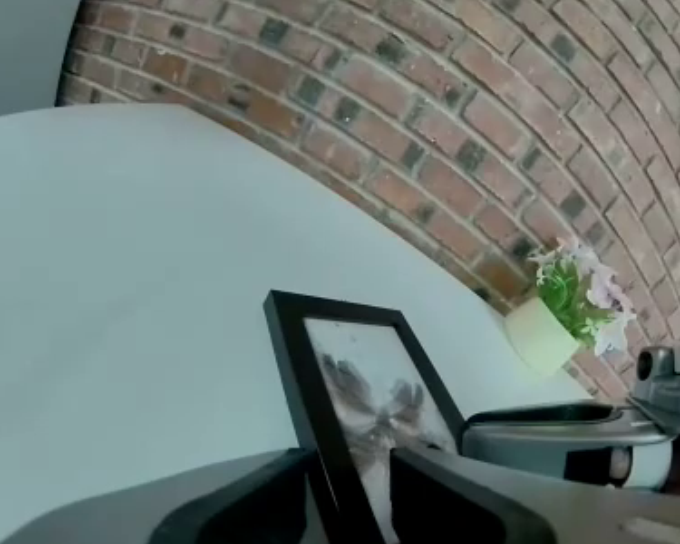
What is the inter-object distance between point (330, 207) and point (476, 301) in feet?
0.89

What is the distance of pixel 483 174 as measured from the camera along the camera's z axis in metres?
0.40

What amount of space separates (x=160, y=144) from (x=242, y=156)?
106 millimetres

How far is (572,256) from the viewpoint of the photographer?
34.6 centimetres

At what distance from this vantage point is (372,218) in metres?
0.46

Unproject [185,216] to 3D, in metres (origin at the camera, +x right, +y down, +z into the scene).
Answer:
(-0.109, -0.042, 0.183)

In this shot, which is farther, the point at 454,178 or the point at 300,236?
the point at 454,178

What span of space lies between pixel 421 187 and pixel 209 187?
0.32 meters

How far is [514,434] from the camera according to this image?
10.5cm

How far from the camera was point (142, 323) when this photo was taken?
10.6 cm

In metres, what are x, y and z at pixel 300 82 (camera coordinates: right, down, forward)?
(-0.060, -0.292, 0.388)

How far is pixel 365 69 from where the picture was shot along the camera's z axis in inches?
14.41

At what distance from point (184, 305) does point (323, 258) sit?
13.6 cm

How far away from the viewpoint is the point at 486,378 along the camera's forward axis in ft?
0.80

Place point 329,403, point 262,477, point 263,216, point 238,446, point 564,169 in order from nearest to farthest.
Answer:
1. point 262,477
2. point 238,446
3. point 329,403
4. point 263,216
5. point 564,169

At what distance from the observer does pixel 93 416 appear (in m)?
0.07

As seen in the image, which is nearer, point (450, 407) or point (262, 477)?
point (262, 477)

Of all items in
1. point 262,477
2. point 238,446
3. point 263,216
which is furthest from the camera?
point 263,216

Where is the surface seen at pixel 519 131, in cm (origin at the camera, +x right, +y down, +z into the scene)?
(26.5, -22.0, 35.7)

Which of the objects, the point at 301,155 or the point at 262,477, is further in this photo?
the point at 301,155

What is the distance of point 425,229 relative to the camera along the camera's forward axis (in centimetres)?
45.1

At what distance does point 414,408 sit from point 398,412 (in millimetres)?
14

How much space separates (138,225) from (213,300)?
0.07m
